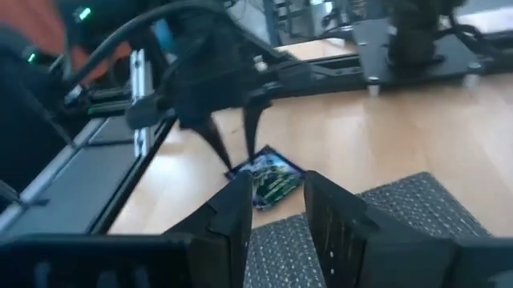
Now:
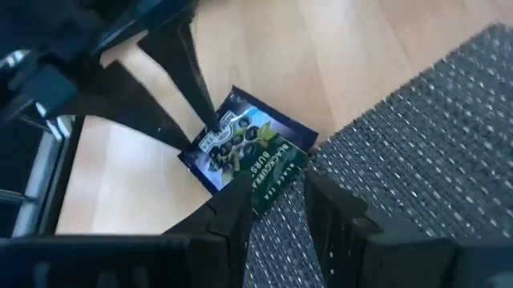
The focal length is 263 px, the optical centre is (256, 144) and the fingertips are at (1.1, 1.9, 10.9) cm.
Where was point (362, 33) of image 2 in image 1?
[356, 151]
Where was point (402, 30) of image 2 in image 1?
[377, 156]
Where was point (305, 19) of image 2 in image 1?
[327, 130]
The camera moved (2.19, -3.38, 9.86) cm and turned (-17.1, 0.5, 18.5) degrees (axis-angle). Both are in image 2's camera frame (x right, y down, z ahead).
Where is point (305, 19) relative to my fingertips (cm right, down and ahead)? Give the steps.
In image 1: (327, 130)
Lens distortion: small, but the point shifts too little to triangulate reliably
Estimated depth ≈ 18.8 cm
Right of the camera = (x - centre x) · depth / focal length = (305 - 256) · 18.8 / 263 = 3.5 cm
Down from the camera = (y - centre y) · depth / focal length = (19 - 144) · 18.8 / 263 = -8.9 cm
Offset = (right, down, depth) - fingertips = (3.5, -8.9, 18.8) - (1.1, 1.9, 10.9) = (2.4, -10.8, 7.9) cm
Between the fingers? no
